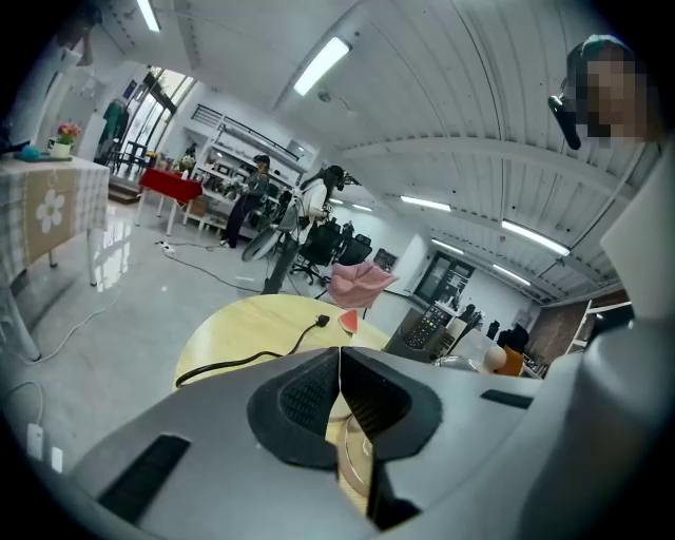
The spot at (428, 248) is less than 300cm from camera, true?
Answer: No.
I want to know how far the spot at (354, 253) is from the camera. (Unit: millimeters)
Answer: Around 3038mm.
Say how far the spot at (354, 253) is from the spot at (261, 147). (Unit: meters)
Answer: Around 2.778m.
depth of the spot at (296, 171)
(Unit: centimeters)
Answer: Around 314.2cm.
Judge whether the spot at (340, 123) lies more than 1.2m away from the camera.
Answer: Yes.
